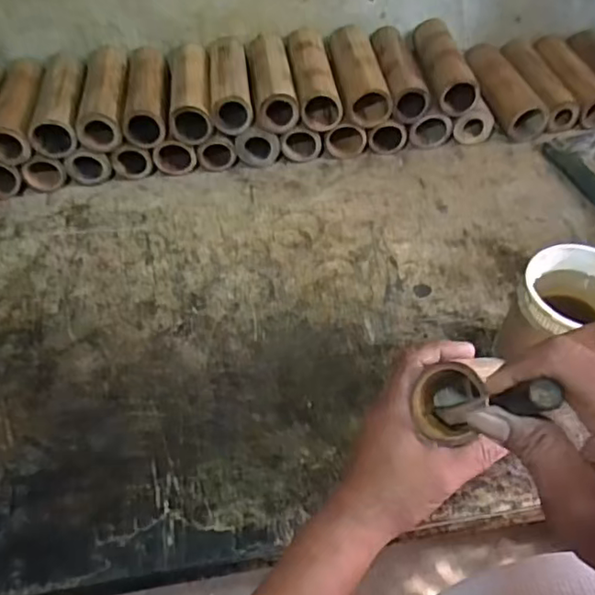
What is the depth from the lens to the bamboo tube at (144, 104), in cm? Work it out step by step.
Edges: (144, 47), (144, 148)
Physical size parallel to the image plane ≈ 13.4 cm
Apparent size = 148 − 47 = 101 px
Focal length ≈ 600 px
Depth = focal length × physical size ÷ apparent size = 600 × 13.4 ÷ 101 = 79.6 cm
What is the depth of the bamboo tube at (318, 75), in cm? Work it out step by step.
Edges: (304, 29), (325, 132)
Physical size parallel to the image plane ≈ 14.2 cm
Apparent size = √((325 − 304)² + (132 − 29)²) = 105 px
Depth = focal length × physical size ÷ apparent size = 600 × 14.2 ÷ 105 = 81.1 cm
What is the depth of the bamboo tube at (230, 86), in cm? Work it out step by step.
Edges: (227, 37), (233, 136)
Physical size parallel to the image plane ≈ 13.2 cm
Apparent size = √((233 − 227)² + (136 − 37)²) = 99 px
Depth = focal length × physical size ÷ apparent size = 600 × 13.2 ÷ 99 = 80.0 cm
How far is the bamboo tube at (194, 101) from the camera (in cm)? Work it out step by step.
Edges: (184, 44), (192, 146)
Physical size parallel to the image plane ≈ 13.6 cm
Apparent size = √((192 − 184)² + (146 − 44)²) = 102 px
Depth = focal length × physical size ÷ apparent size = 600 × 13.6 ÷ 102 = 80.0 cm
